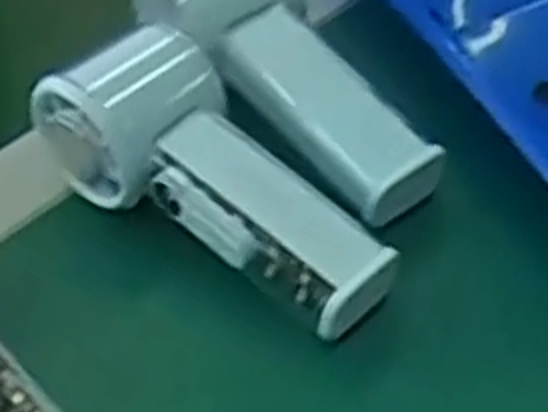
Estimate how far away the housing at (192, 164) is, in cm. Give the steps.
Edges: (83, 61), (344, 334)
True size: about 14.7 cm
Apparent size = sqrt((344 - 83)^2 + (334 - 61)^2) = 378 px
Focal length: about 1120 px
Depth = focal length * true size / apparent size = 1120 * 14.7 / 378 = 43.6 cm
